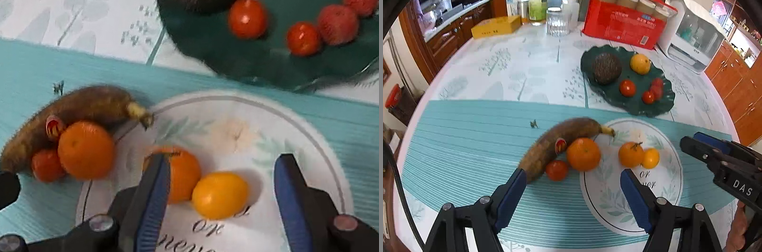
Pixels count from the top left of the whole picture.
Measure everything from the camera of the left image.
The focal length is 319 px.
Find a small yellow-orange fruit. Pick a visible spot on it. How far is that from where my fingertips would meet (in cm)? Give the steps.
Where the fingertips would meet: pixel (224, 166), depth ~ 12.9 cm
Small yellow-orange fruit: pixel (219, 194), depth ~ 18.8 cm
Forward = object depth - fingertip depth = 18.8 - 12.9 = 5.9 cm
Right of the fingertips ~ -0.2 cm
Down from the fingertips ~ 3.5 cm
Straight-line distance = sqrt(forward**2 + right**2 + down**2) = sqrt(5.9**2 + (-0.2)**2 + 3.5**2) = 6.9 cm
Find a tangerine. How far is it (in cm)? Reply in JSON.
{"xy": [183, 174], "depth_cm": 19.7}
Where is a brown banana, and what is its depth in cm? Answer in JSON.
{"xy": [67, 118], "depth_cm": 23.5}
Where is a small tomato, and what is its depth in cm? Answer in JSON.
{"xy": [47, 165], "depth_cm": 22.5}
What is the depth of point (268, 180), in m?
0.213
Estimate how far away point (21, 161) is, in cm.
22.8
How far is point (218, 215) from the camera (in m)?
0.188
